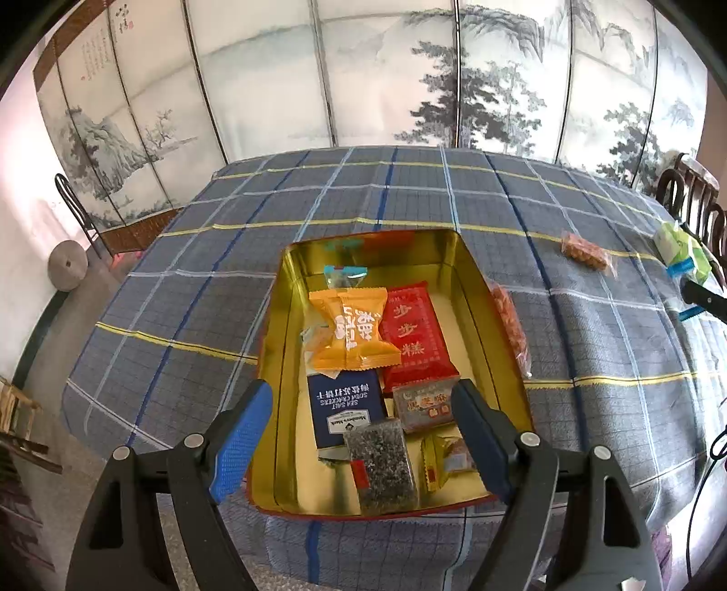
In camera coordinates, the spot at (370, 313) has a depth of 217 mm.
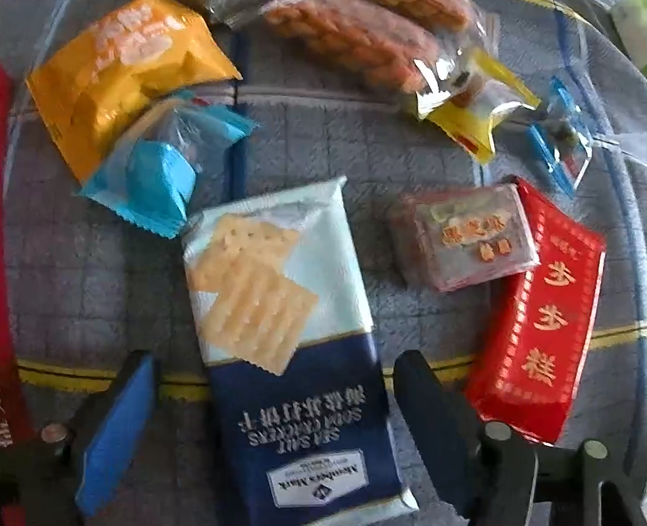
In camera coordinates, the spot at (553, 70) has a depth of 182 mm.
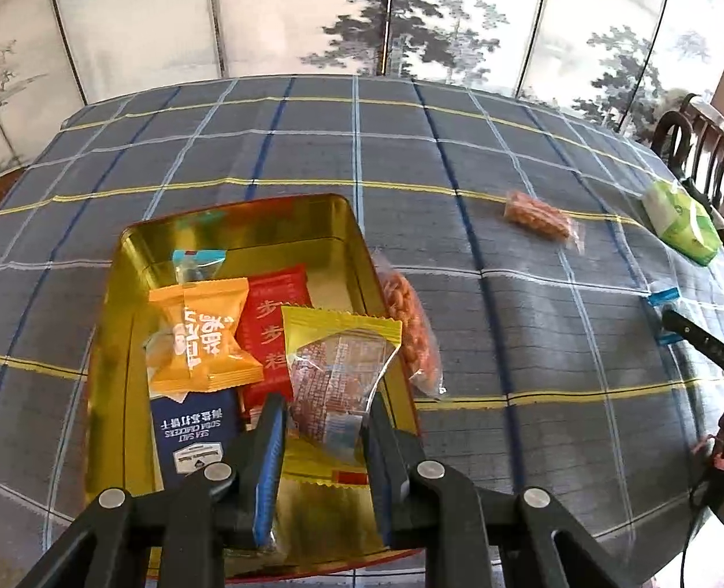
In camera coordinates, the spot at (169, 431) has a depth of 174 mm.
